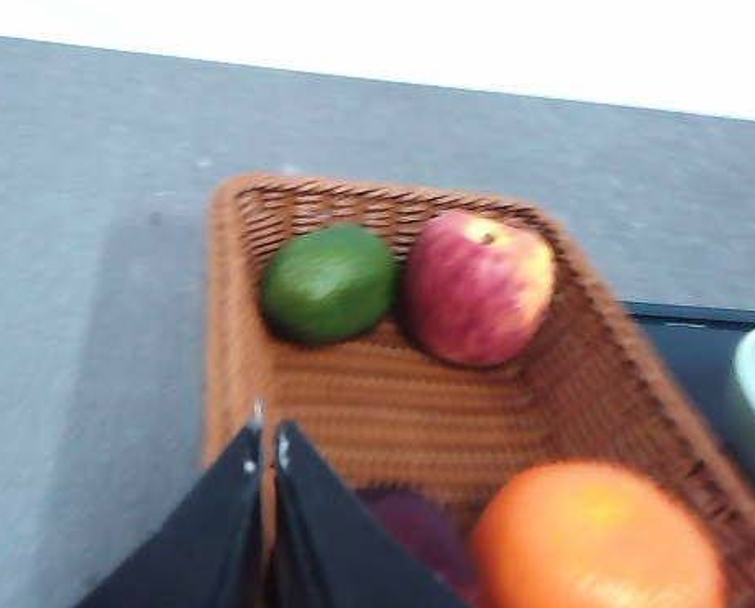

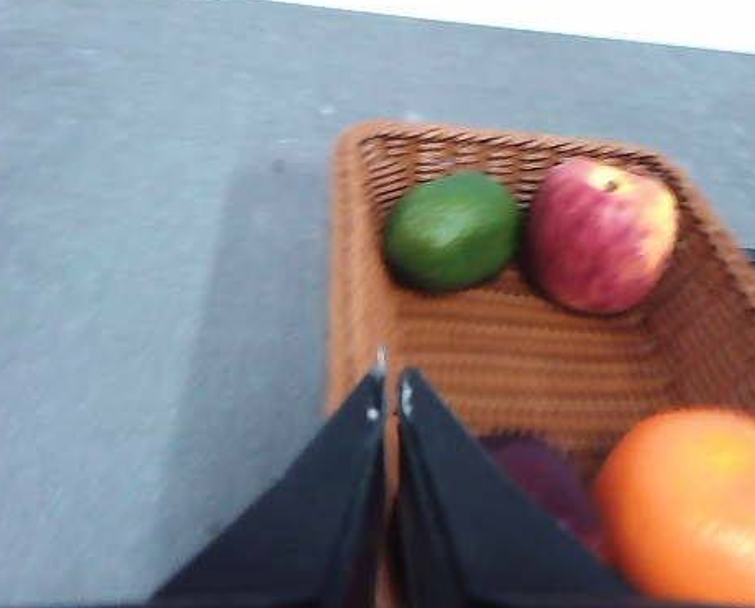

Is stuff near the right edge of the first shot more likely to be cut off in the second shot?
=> yes
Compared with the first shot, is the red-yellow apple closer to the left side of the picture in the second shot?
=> no
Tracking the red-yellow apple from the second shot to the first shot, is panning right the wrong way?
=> yes
